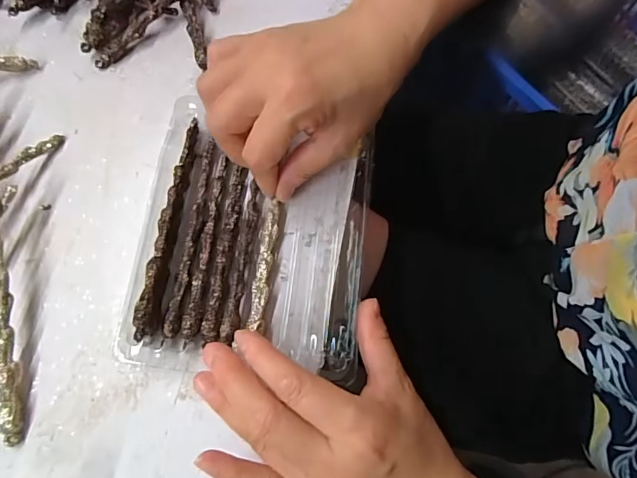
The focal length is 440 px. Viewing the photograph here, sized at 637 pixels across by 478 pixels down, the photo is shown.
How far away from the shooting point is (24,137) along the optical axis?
0.320 meters

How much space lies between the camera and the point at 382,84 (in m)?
0.263

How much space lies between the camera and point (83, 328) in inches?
10.95

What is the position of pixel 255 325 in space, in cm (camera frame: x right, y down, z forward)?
(-3.8, 5.3, 27.0)

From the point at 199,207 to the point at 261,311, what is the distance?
81 millimetres

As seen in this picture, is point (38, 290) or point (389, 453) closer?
point (389, 453)

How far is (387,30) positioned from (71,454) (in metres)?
0.304

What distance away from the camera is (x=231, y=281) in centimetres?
28.3

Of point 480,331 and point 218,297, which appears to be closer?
point 218,297

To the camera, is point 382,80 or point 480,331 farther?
point 480,331

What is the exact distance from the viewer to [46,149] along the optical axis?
0.310 m

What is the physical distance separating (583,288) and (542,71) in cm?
94.7

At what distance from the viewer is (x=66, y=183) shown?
30.8cm

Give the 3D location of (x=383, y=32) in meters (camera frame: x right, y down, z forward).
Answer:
(0.037, -0.118, 0.254)

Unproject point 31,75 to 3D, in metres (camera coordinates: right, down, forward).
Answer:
(-0.218, -0.124, 0.337)

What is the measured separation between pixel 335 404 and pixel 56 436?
0.550ft

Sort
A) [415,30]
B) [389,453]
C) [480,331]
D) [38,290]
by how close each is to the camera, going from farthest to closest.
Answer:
[480,331]
[38,290]
[415,30]
[389,453]

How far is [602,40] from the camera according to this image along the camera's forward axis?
1.006m

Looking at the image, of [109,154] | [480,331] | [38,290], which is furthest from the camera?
[480,331]

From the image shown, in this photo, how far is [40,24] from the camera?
0.353 metres

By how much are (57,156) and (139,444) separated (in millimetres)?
203

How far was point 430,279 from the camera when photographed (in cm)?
42.6

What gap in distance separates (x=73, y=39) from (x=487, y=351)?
0.440 metres
